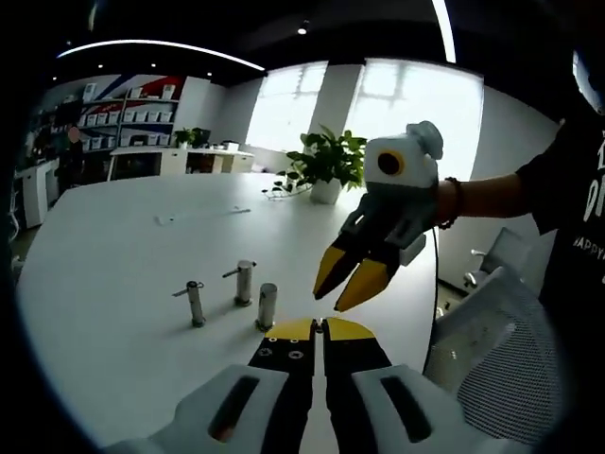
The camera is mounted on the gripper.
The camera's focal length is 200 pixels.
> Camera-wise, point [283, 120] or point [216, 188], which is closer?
point [216, 188]
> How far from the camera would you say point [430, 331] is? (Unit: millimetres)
274
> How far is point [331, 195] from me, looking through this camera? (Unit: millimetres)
904
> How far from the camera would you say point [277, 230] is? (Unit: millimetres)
523
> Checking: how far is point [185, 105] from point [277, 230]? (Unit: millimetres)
5370
